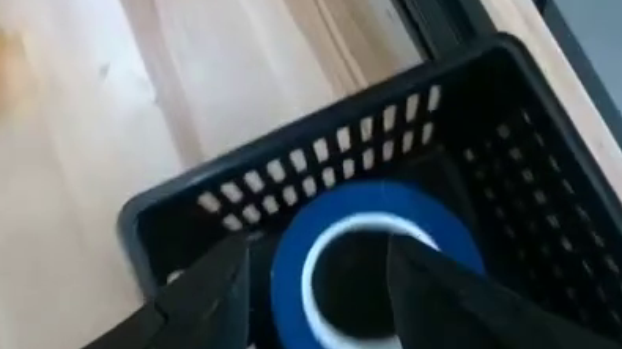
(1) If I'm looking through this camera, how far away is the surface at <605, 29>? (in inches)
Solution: 41.5 inches, roughly.
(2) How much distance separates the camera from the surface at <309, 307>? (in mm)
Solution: About 146 millimeters.
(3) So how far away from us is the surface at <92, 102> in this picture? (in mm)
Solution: Its depth is about 191 millimeters.
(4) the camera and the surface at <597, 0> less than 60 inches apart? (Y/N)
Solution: Y
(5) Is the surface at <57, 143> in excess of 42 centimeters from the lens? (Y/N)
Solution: N
